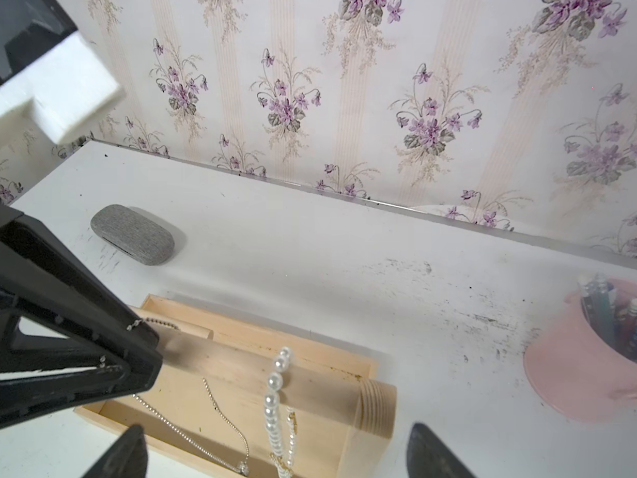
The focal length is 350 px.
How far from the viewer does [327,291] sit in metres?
0.50

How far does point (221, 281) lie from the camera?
504 mm

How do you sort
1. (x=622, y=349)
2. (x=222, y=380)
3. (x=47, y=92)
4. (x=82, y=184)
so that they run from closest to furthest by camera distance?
(x=47, y=92) → (x=222, y=380) → (x=622, y=349) → (x=82, y=184)

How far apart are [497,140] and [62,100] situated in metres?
0.56

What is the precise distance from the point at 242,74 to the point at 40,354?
1.769 ft

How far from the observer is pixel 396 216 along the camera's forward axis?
1.988 ft

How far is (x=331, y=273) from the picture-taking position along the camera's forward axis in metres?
0.52

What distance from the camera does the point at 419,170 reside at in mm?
606

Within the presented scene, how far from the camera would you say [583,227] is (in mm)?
592

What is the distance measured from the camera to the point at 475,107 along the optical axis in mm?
525

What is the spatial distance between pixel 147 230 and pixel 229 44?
1.018 feet

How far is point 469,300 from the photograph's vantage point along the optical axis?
19.88 inches

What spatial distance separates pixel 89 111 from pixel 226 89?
0.55m

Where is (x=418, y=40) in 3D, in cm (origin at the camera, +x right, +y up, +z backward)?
(12.8, 24.5, -48.8)

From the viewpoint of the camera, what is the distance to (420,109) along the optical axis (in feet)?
1.79

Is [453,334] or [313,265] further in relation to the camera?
[313,265]

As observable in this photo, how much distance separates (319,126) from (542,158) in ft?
1.07

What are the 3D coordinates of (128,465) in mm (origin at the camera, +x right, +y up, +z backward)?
(-46, -51, -78)

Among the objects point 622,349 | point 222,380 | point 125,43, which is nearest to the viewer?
point 222,380

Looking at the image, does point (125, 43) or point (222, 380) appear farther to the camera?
point (125, 43)

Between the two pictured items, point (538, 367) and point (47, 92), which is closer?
point (47, 92)

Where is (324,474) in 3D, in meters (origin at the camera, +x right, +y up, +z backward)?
(0.004, -0.222, -0.352)

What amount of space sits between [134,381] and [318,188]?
0.57 metres
